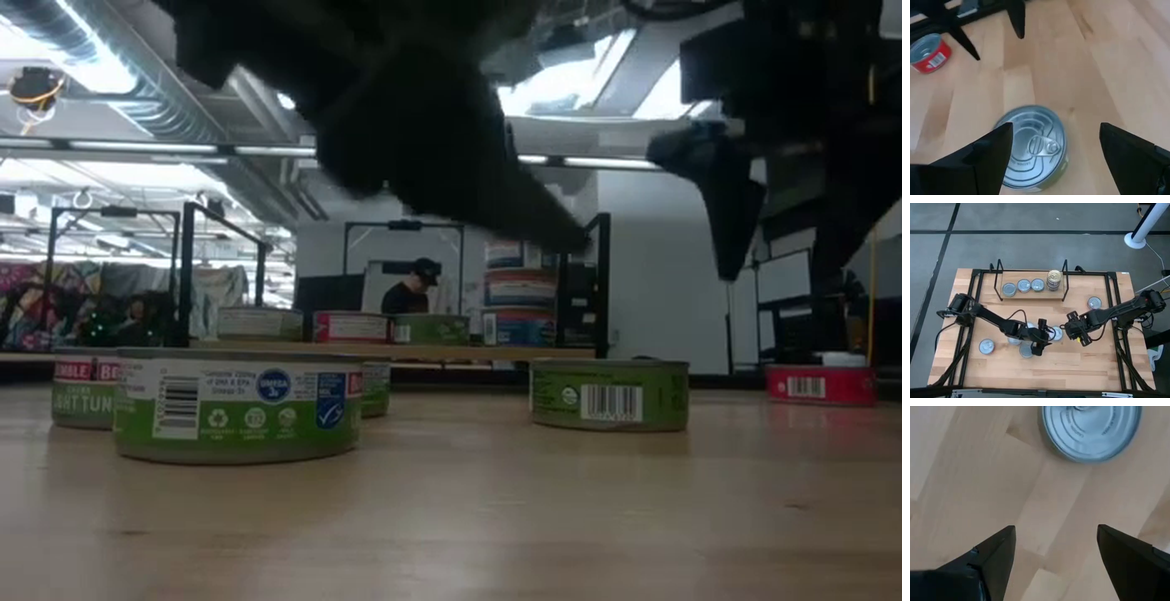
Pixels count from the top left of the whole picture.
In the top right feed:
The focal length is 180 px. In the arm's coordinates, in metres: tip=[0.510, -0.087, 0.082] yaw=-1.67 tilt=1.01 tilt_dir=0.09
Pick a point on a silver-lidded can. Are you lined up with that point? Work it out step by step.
Silver-lidded can: at (1033, 146)
Spot straight below the gripper: (1077, 166)
Error right in the picture ≈ -0.037 m
Error up in the picture ≈ 0.014 m
Picture right, in the arm's axes = (cos(yaw), sin(yaw)) = (cos(-1.67), sin(-1.67)) = (-0.099, -0.995)
Picture up, in the arm's axes = (-sin(yaw), cos(yaw)) = (0.995, -0.099)
Move = error right × picture right + error up × picture up = -0.037 × (-0.099, -0.995) + 0.014 × (0.995, -0.099) = (0.018, 0.035) m
Goal = tip + move = (0.510, -0.087) + (0.018, 0.035) = (0.528, -0.052) m
Distance to move = √(0.018² + 0.035²) = 0.039 m
Lined up (within 0.02 m)? 0.039 ≥ 0.02, so no
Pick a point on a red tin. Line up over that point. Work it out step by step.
Red tin: at (927, 52)
Spot straight below the gripper: (1077, 166)
Error right in the picture ≈ -0.260 m
Error up in the picture ≈ 0.224 m
Picture right, in the arm's axes = (cos(yaw), sin(yaw)) = (cos(-1.67), sin(-1.67)) = (-0.099, -0.995)
Picture up, in the arm's axes = (-sin(yaw), cos(yaw)) = (0.995, -0.099)
Move = error right × picture right + error up × picture up = -0.260 × (-0.099, -0.995) + 0.224 × (0.995, -0.099) = (0.249, 0.237) m
Goal = tip + move = (0.510, -0.087) + (0.249, 0.237) = (0.759, 0.150) m
Distance to move = √(0.249² + 0.237²) = 0.344 m
Already lined up (within 0.02 m)? 0.344 ≥ 0.02, so no
